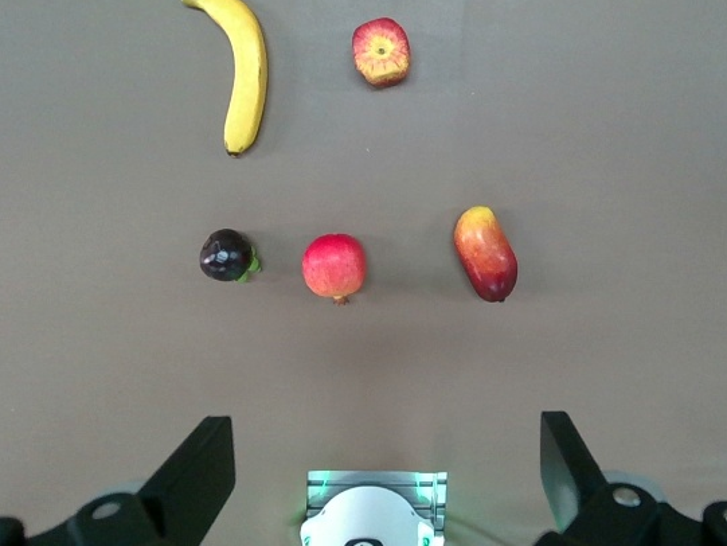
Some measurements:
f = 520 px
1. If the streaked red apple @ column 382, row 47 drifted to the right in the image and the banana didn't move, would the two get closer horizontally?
no
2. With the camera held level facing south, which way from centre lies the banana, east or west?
east
